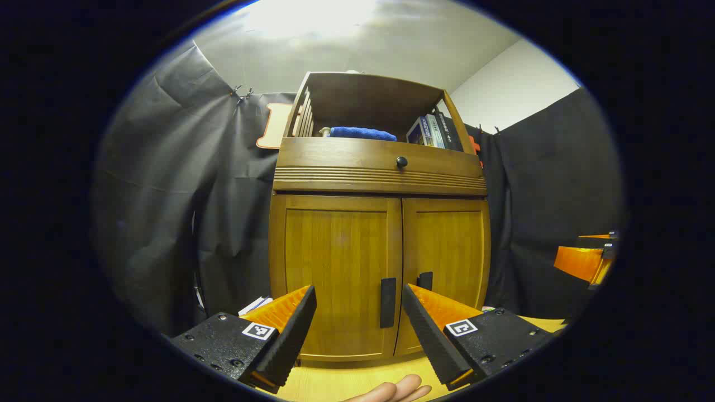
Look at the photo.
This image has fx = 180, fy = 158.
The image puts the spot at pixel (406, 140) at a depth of 750 millimetres.
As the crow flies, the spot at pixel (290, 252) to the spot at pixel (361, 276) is 146 millimetres.
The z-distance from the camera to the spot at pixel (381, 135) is 424 millimetres.
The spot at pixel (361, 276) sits 323 millimetres from the camera.
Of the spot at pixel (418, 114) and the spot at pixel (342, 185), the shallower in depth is the spot at pixel (342, 185).
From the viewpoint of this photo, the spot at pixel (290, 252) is 311 millimetres away.
